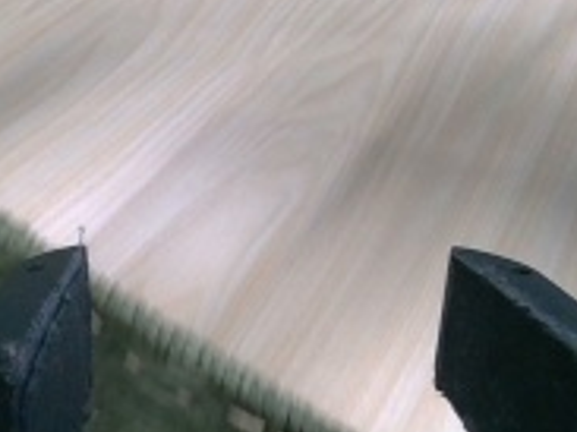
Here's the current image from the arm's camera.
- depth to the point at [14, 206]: 300 millimeters
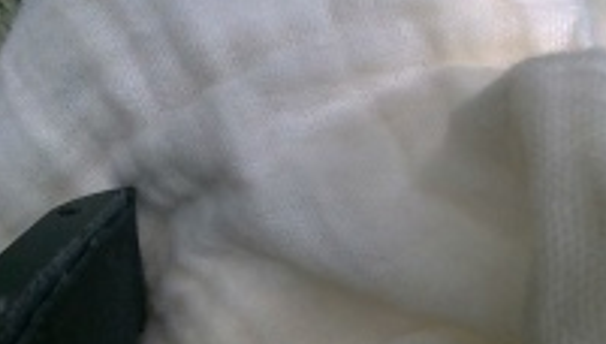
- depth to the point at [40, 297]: 71 millimeters
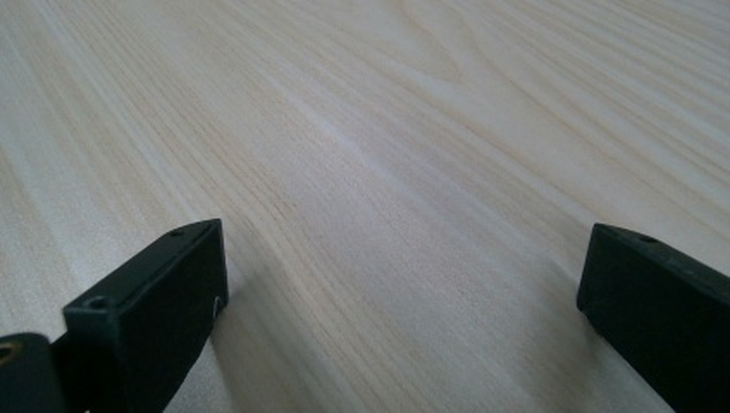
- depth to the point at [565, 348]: 92 millimeters
